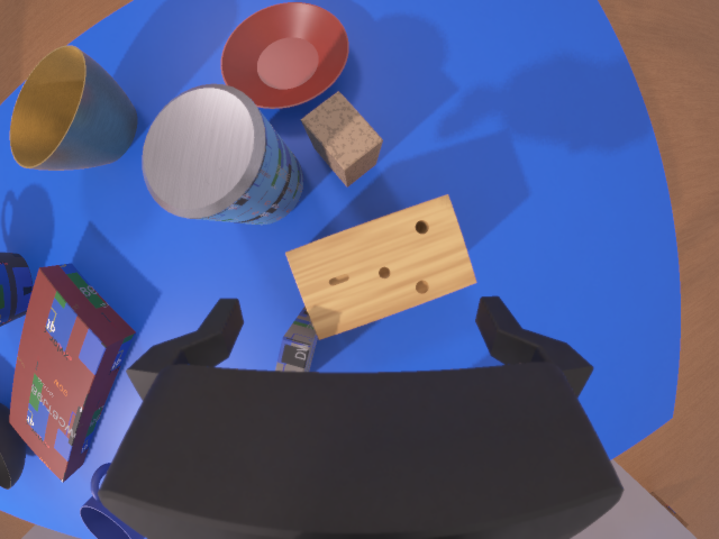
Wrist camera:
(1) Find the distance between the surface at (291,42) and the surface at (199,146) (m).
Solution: 0.171 metres
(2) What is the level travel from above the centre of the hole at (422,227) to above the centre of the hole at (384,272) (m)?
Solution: 0.034 metres
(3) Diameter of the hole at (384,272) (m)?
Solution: 0.007 metres
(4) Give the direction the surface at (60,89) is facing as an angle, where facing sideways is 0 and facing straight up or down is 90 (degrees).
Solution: 9 deg
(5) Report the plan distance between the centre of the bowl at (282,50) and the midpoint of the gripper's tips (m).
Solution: 0.186 metres
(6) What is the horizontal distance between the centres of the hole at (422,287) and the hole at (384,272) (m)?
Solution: 0.023 metres
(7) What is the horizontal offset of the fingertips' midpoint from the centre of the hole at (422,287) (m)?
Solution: 0.037 metres
